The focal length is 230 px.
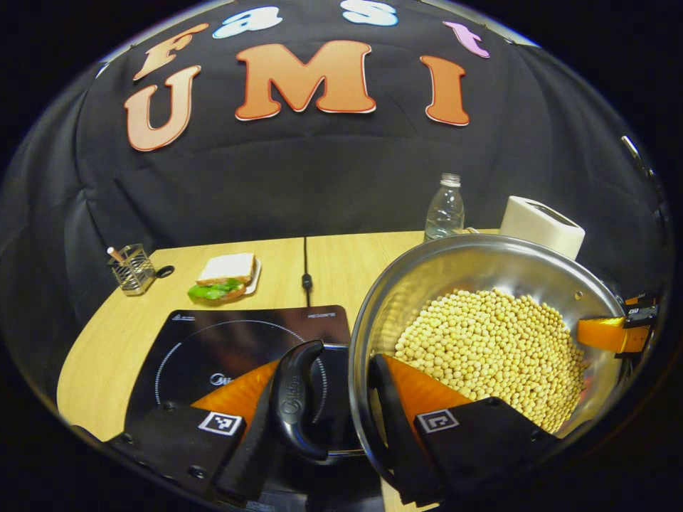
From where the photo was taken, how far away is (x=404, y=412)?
7.1 centimetres

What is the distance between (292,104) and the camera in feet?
1.466

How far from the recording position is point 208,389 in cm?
17.6

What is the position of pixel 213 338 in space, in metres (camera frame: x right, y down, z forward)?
(-0.169, 0.125, 0.249)

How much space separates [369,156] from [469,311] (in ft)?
1.655

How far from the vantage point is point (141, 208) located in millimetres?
548

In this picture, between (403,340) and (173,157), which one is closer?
(403,340)

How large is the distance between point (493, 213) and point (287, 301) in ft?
2.491

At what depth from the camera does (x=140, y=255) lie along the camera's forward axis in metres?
0.389

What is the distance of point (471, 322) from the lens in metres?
0.185

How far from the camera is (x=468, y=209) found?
0.662 metres

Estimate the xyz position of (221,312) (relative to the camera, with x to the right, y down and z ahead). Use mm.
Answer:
(-179, 97, 298)

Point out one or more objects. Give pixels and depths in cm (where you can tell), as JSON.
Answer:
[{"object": "steel pot", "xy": [475, 263], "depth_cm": 20.8}, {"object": "black induction cooktop", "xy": [212, 348], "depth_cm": 23.3}, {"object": "wire utensil holder", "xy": [132, 269]}, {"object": "cable", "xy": [306, 276]}, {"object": "plate", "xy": [255, 278], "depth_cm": 44.4}]

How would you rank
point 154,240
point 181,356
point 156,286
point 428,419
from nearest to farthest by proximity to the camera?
1. point 428,419
2. point 181,356
3. point 156,286
4. point 154,240

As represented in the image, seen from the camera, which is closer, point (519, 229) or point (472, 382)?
point (472, 382)

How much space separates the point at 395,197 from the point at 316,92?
1.303ft

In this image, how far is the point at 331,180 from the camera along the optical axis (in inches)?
22.86

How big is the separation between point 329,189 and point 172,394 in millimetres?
605
